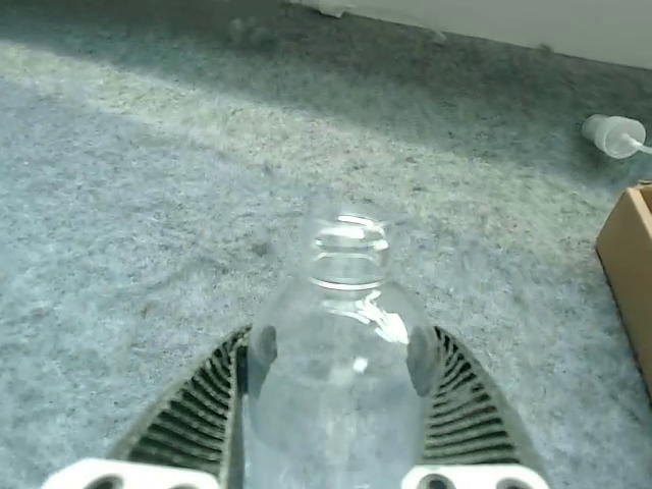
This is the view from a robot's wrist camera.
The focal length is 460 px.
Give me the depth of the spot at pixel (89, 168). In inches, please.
Approximately 11.2 in.

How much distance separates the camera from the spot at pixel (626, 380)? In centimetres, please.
Approximately 20.2 cm.

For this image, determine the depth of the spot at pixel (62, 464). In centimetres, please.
Approximately 17.5 cm.

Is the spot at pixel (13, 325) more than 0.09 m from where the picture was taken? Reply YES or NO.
YES.

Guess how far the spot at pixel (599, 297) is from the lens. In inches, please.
Approximately 9.0 in.

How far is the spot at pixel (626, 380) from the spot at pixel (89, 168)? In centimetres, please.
Approximately 31.1 cm.

